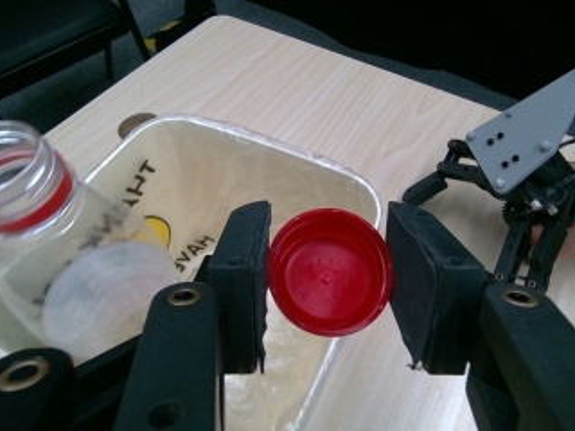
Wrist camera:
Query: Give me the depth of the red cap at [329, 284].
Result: about 0.096 m
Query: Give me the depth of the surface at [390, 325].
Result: about 0.318 m
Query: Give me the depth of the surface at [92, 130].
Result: about 0.450 m
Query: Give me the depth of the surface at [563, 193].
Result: about 0.259 m
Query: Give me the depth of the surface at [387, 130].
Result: about 0.440 m
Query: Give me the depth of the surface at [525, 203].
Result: about 0.273 m
